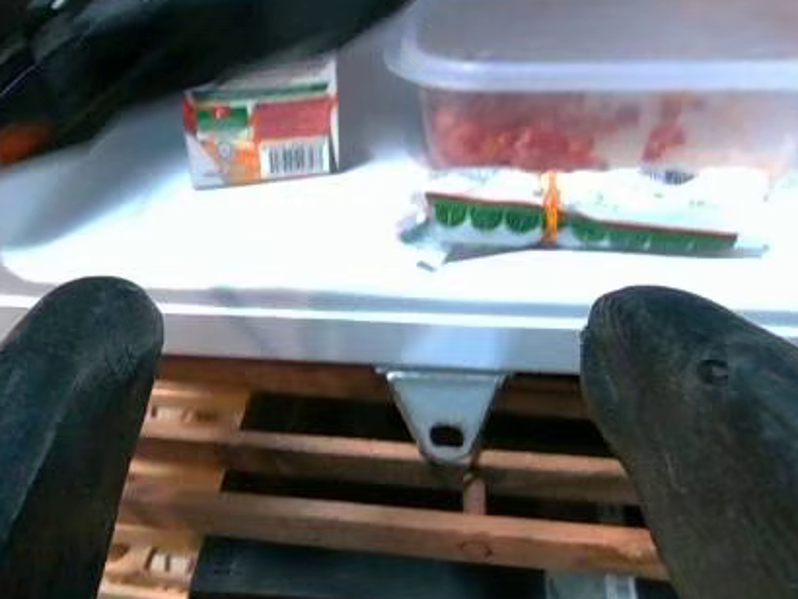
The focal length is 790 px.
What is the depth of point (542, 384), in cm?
29.6
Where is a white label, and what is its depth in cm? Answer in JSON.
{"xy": [289, 158], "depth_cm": 35.3}
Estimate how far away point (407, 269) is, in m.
0.289
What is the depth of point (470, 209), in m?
0.288
